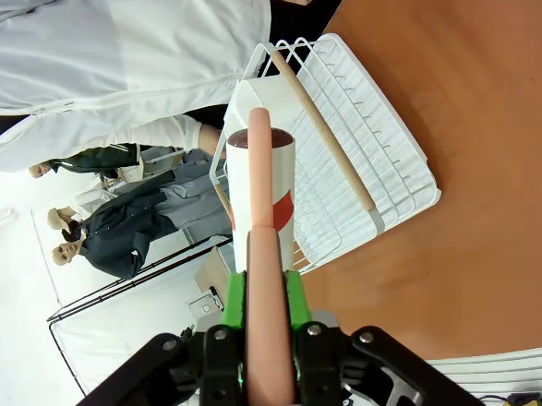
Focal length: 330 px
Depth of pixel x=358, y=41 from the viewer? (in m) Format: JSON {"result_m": 0.464}
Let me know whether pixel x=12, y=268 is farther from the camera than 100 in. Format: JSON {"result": true}
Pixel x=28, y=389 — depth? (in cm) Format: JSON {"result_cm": 304.4}
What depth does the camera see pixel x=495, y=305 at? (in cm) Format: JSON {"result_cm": 40.5}
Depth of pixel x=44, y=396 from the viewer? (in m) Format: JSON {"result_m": 3.105}
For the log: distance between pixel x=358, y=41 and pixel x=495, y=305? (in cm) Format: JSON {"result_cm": 45.5}
